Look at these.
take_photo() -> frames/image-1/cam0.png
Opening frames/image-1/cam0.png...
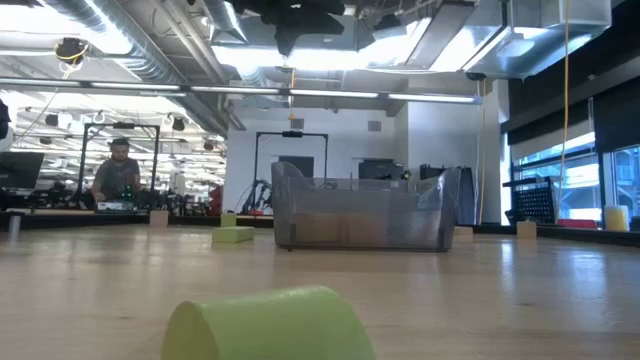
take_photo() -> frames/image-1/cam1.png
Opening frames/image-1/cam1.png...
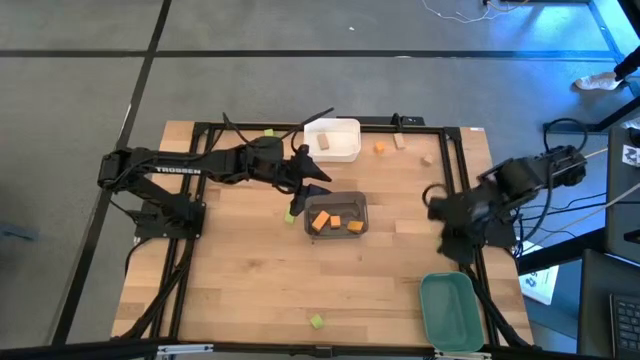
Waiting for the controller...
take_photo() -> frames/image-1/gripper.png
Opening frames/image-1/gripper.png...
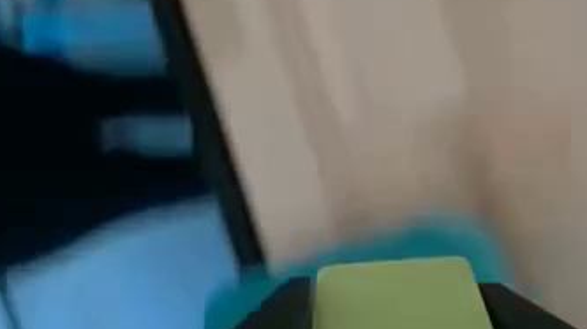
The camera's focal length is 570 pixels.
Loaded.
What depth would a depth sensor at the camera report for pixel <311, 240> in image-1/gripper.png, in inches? ~16.9 inches.
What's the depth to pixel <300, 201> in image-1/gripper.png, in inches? ~17.0 inches.
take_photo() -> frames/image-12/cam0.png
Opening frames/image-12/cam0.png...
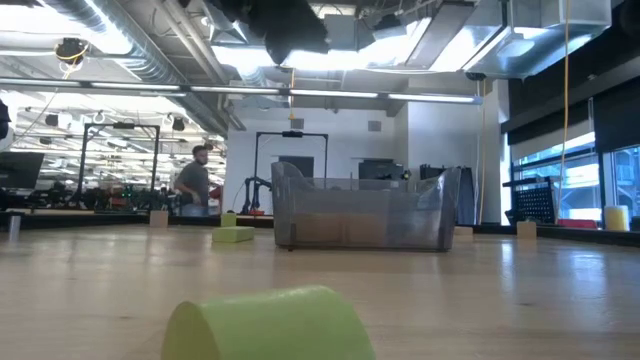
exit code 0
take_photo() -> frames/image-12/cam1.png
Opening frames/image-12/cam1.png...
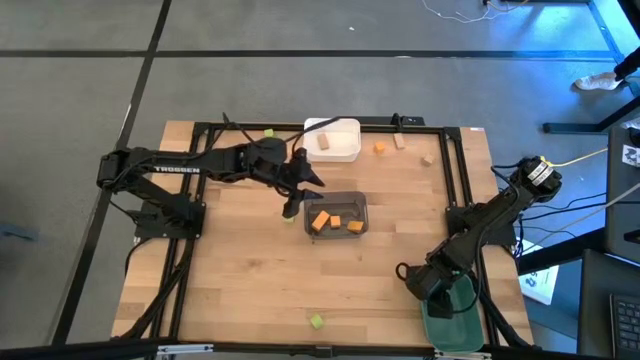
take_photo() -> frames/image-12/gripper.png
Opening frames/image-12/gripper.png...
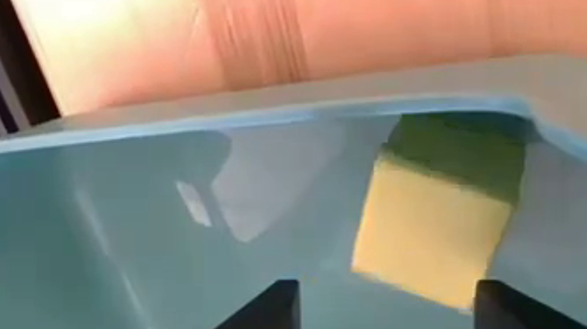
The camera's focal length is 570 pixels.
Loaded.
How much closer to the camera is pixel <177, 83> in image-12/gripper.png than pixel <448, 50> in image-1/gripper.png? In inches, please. 7.5 inches.
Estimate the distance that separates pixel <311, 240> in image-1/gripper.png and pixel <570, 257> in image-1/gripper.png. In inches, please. ~7.2 inches.
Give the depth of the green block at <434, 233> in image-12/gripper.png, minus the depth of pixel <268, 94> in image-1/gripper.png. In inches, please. -12.6 inches.
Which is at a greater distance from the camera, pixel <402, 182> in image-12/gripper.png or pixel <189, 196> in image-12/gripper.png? Pixel <189, 196> in image-12/gripper.png.
